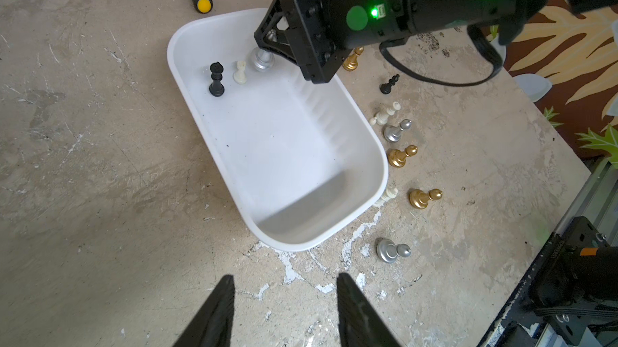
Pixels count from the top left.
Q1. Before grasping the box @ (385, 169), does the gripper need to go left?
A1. no

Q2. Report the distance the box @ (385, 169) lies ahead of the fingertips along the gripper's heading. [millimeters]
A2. To be level with the box @ (385, 169), the gripper must still advance 144 millimeters.

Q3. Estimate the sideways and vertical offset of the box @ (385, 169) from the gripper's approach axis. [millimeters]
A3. The alignment correction needed for the box @ (385, 169) in gripper coordinates is 101 millimeters to the right and 30 millimeters down.

